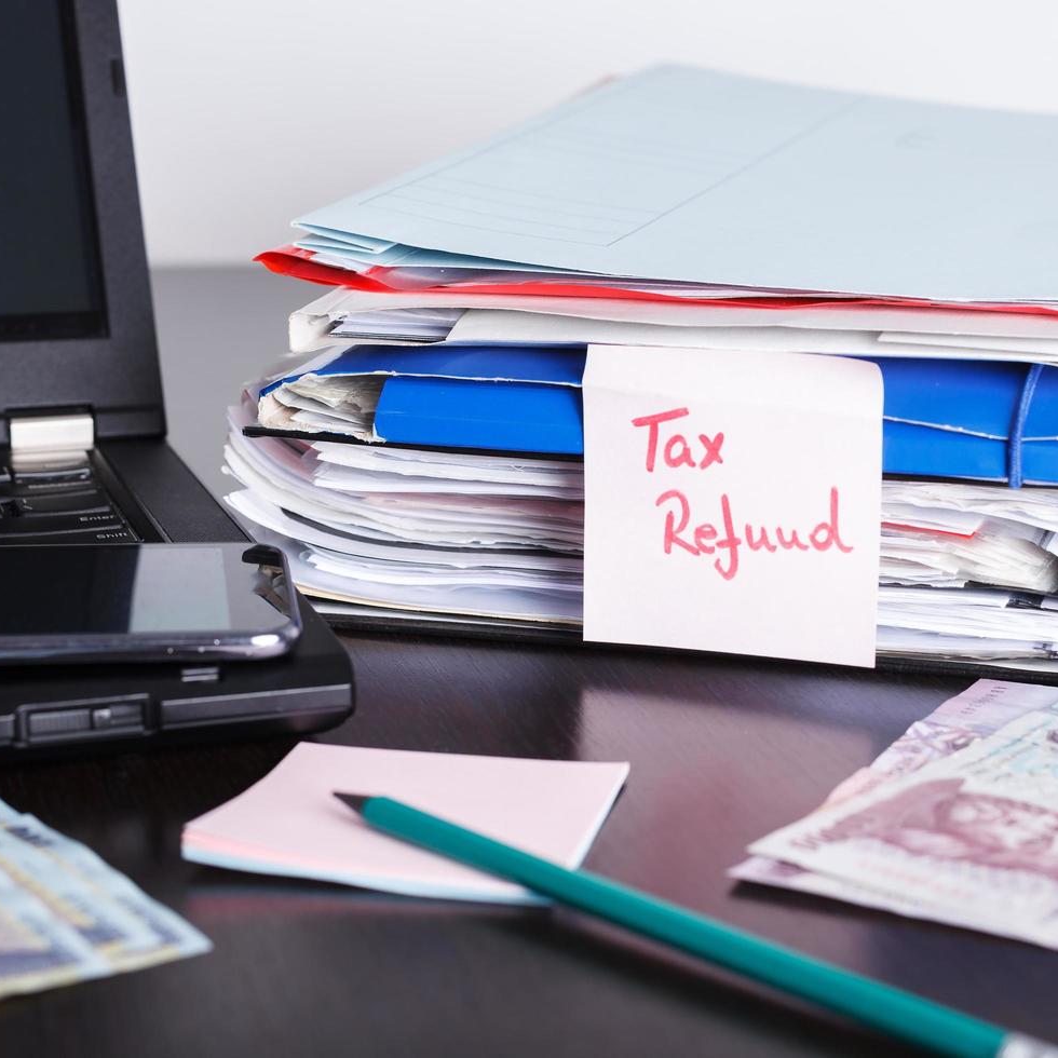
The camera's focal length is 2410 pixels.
camera to the red folder at 577,289 distance pls
Answer in a sentence. The photo places the red folder at 577,289 at a depth of 59.4 cm.
What's the actual width across the white sticky note at 734,501? Answer in a sentence. The real width of the white sticky note at 734,501 is roughly 8.9 cm.
How far apart are the banknote at 908,758 and the keyboard key at 66,538 in real space, point to point? Answer in a sentence. Taking depth into account, the banknote at 908,758 and the keyboard key at 66,538 are 23.3 cm apart.
Guess how far the pink notepad is from the lens. Answer in a sentence. The camera sees the pink notepad at a depth of 52.9 cm.
Straight-line distance, the pink notepad at 421,781 to the red folder at 577,289? Answer in a sentence. The distance separating the pink notepad at 421,781 and the red folder at 577,289 is roughly 13.5 cm.
Where along the depth axis is the white sticky note at 734,501, counting from the camera? Answer in a sentence. The white sticky note at 734,501 lies at roughly 59.5 cm from the camera.
As seen in the photo, which lies farther from the camera: the keyboard key at 66,538 or the banknote at 908,758? Answer in a sentence. From the camera's viewpoint, the farther of the keyboard key at 66,538 and the banknote at 908,758 is the keyboard key.
